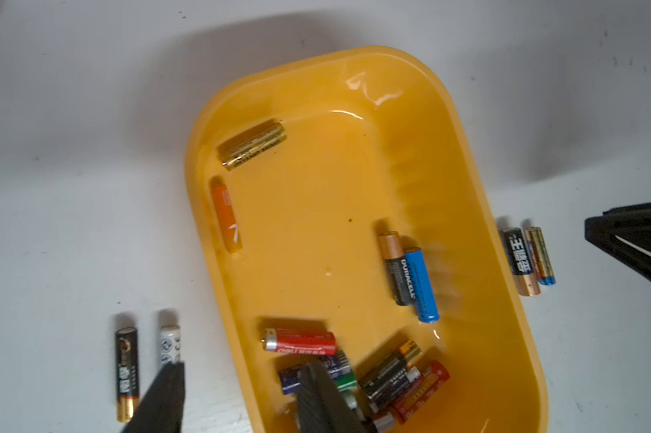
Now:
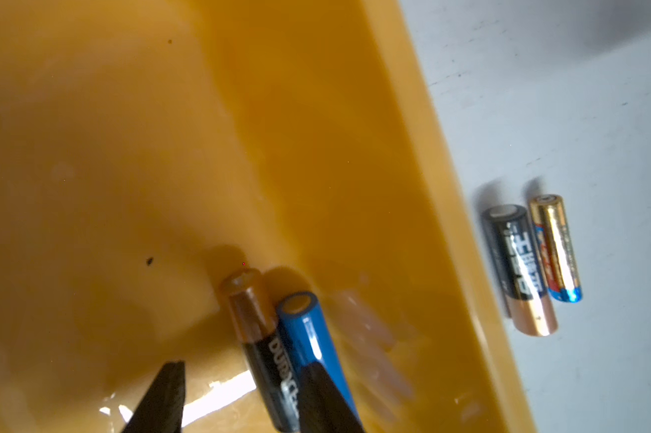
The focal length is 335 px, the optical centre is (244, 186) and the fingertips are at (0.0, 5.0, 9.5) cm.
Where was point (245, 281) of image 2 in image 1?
[389, 233]
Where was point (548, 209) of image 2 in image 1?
[533, 233]
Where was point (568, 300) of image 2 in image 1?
[547, 283]
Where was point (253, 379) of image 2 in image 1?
[386, 275]
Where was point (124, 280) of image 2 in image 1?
[340, 226]
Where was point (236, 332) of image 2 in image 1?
[383, 255]
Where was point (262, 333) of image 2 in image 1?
[396, 255]
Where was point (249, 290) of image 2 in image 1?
[390, 236]
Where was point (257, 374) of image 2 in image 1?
[389, 274]
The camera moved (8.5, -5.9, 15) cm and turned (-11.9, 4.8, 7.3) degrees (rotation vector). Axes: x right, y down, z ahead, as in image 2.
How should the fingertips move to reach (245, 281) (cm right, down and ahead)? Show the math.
In image 1: (389, 233)
Lens distortion: small
Without the rotation = (389, 233) rotated by (11.9, -4.8, -7.3) degrees = (357, 146)
Shift in y = 146 - 281 = -135 px
Pixels from centre = 146 - 186 = -40 px
Depth = (focal length · move down - pixels from centre · move ahead) / shift = (335 · (-5.9) - (-40) · 15) / (-135) = (-1976.5 - (-600)) / (-135) = -1376.5 / (-135) = 10.2 cm
Right of the camera ≈ 0.0 cm
Down from the camera ≈ 2.7 cm
From the fingertips = (right, down, depth) - fingertips = (0.0, 2.7, 10.2) - (0.0, 5.0, 9.5) = (0.0, -2.3, 0.7) cm
Would closing now pinch that exact spot? no
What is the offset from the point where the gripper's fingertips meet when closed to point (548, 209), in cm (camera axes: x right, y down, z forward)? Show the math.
In image 1: (533, 233)
Lens distortion: small
Without the rotation = (533, 233) rotated by (11.9, -4.8, -7.3) degrees = (487, 129)
Shift in y = 129 - 209 = -80 px
Pixels from centre = 129 - 186 = -57 px
Depth = (focal length · move down - pixels from centre · move ahead) / shift = (335 · (-5.9) - (-57) · 15) / (-80) = (-1976.5 - (-855)) / (-80) = -1121.5 / (-80) = 14.0 cm
Right of the camera = (x - centre x) · depth / focal length = (548 - 244) · 14.0 / 335 = 12.7 cm
Down from the camera = (y - centre y) · depth / focal length = (209 - 186) · 14.0 / 335 = 1.0 cm
From the fingertips = (right, down, depth) - fingertips = (12.7, 1.0, 14.0) - (0.0, 5.0, 9.5) = (12.7, -4.0, 4.5) cm
Would closing now pinch that exact spot? no
